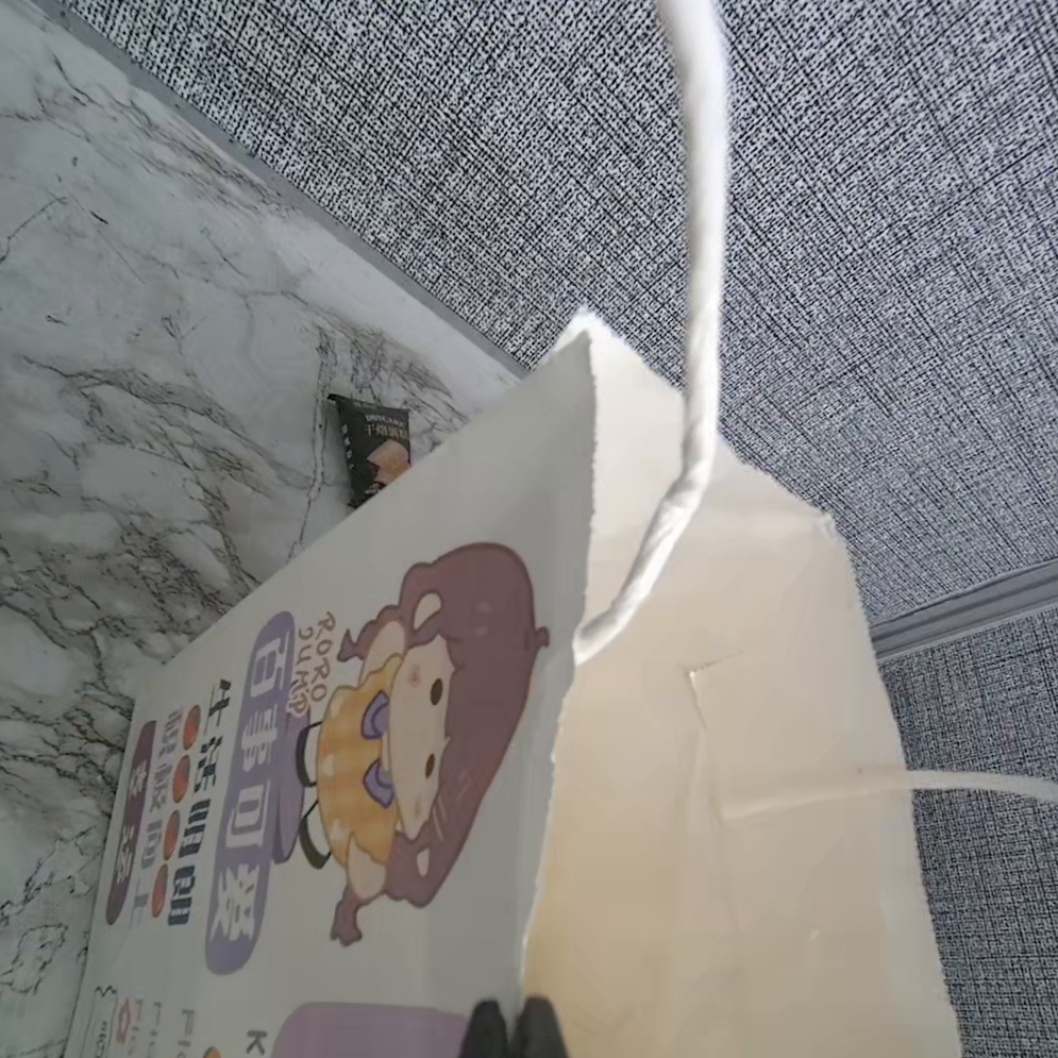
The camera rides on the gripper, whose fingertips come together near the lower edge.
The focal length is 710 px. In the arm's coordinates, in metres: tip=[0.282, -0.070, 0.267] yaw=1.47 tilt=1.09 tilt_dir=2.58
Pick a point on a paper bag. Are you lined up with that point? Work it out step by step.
Paper bag: pixel (382, 740)
Spot straight below the gripper: (400, 1036)
Error right in the picture ≈ -0.008 m
Error up in the picture ≈ 0.041 m
Picture right, in the arm's axes = (cos(yaw), sin(yaw)) = (cos(1.47), sin(1.47)) = (0.101, 0.995)
Picture up, in the arm's axes = (-sin(yaw), cos(yaw)) = (-0.995, 0.101)
Move = error right × picture right + error up × picture up = -0.008 × (0.101, 0.995) + 0.041 × (-0.995, 0.101) = (-0.042, -0.004) m
Goal = tip + move = (0.282, -0.070) + (-0.042, -0.004) = (0.240, -0.074) m
Length of the move = √((-0.042)² + (-0.004)²) = 0.042 m
Lined up (within 0.02 m)? 0.042 ≥ 0.02, so no
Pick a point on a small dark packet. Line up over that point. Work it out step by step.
Small dark packet: pixel (375, 425)
Spot straight below the gripper: (400, 1036)
Error right in the picture ≈ 0.104 m, after correcting for the viewing angle (in raw pixels, the point is left of the landing spot)
Error up in the picture ≈ 0.305 m
Picture right, in the arm's axes = (cos(yaw), sin(yaw)) = (cos(1.47), sin(1.47)) = (0.101, 0.995)
Picture up, in the arm's axes = (-sin(yaw), cos(yaw)) = (-0.995, 0.101)
Move = error right × picture right + error up × picture up = 0.104 × (0.101, 0.995) + 0.305 × (-0.995, 0.101) = (-0.293, 0.134) m
Goal = tip + move = (0.282, -0.070) + (-0.293, 0.134) = (-0.011, 0.064) m
Length of the move = √((-0.293)² + 0.134²) = 0.322 m
Already lined up (within 0.02 m)? 0.322 ≥ 0.02, so no
